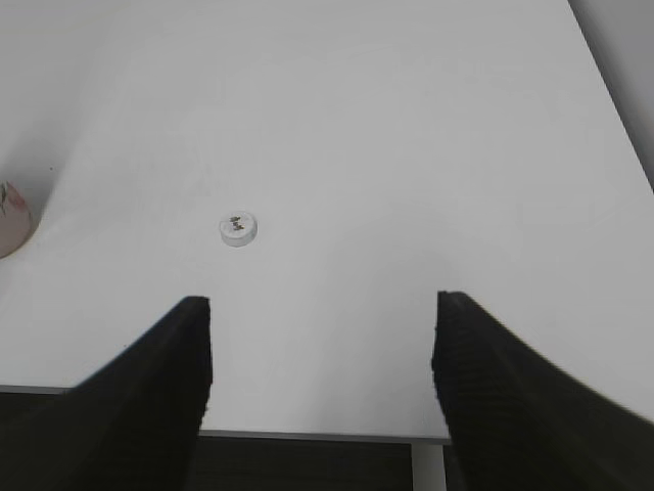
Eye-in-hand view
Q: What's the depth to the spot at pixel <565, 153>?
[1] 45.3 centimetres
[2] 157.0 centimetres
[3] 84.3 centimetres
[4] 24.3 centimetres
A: 1
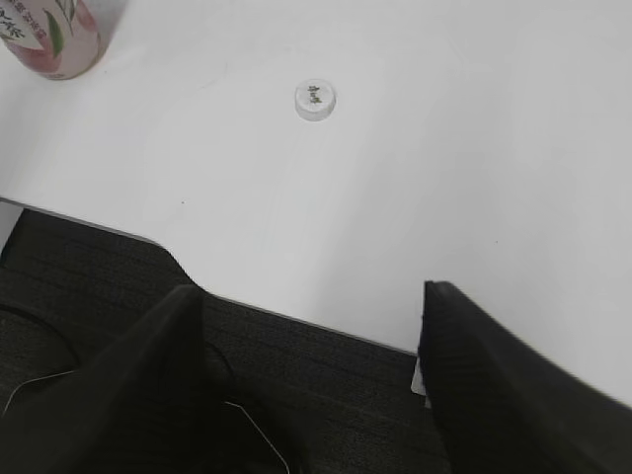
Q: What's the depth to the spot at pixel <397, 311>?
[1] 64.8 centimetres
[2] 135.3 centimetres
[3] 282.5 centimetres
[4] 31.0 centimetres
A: 4
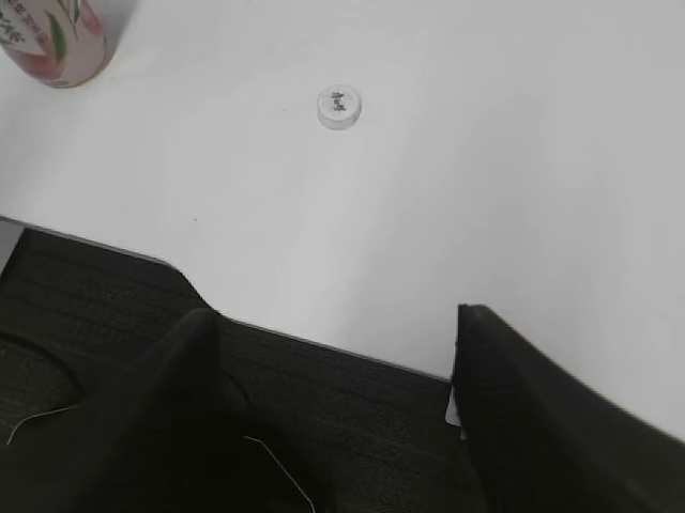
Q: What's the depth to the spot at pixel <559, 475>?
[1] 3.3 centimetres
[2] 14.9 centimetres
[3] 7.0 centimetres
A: 3
